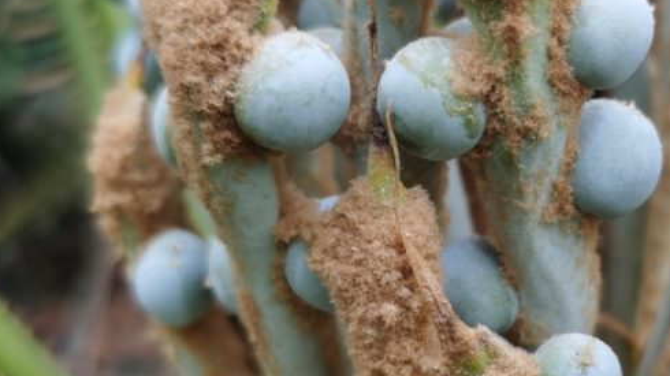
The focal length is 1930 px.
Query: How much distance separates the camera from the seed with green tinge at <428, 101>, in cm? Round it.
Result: around 51 centimeters
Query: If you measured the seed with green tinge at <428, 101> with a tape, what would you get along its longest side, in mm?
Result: around 32 millimeters
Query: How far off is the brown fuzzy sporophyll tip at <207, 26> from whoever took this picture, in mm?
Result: around 513 millimeters
